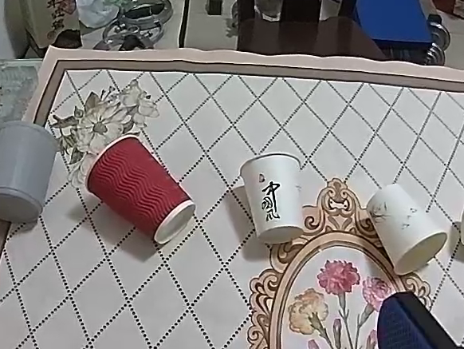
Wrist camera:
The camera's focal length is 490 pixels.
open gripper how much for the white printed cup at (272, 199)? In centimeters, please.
about 6.3 cm

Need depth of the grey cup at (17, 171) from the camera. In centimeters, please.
about 55.5 cm

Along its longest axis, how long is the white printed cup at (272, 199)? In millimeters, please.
about 103 mm

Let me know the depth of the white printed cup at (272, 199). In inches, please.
about 20.9 in

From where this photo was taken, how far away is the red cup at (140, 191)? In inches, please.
about 21.1 in

